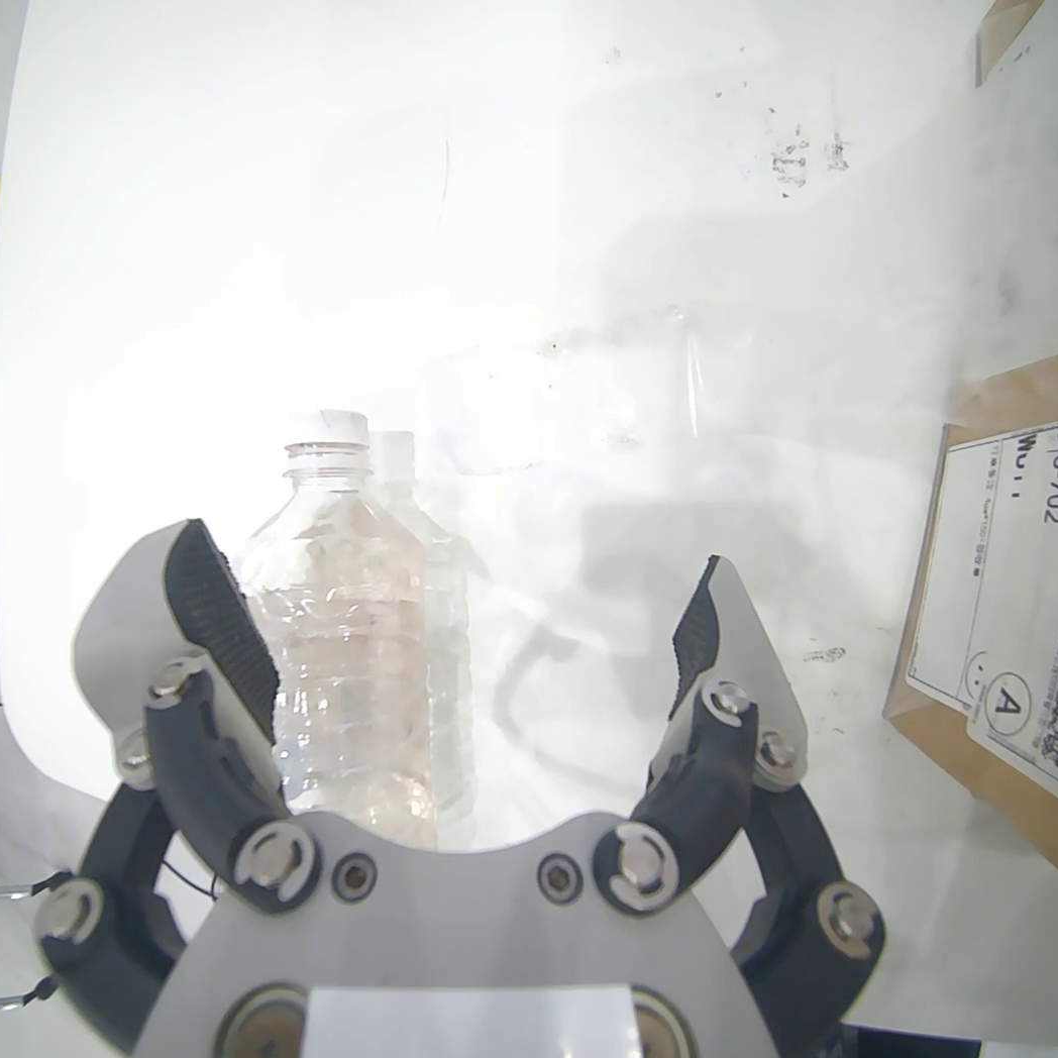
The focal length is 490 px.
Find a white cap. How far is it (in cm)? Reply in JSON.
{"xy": [315, 427], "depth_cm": 16.2}
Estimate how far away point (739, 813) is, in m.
0.066
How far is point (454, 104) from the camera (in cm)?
17.8
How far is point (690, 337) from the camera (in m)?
0.165
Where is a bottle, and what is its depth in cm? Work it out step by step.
Location: (445, 612)
Endpoints: (403, 432), (473, 808)
Span in the image = √((473 − 403)² + (808 − 432)²) = 382 px
Actual span ≈ 16.3 cm
Depth = focal length × actual span ÷ span in the image = 490 × 16.3 ÷ 382 = 20.9 cm
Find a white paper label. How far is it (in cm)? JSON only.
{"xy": [988, 664], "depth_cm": 12.2}
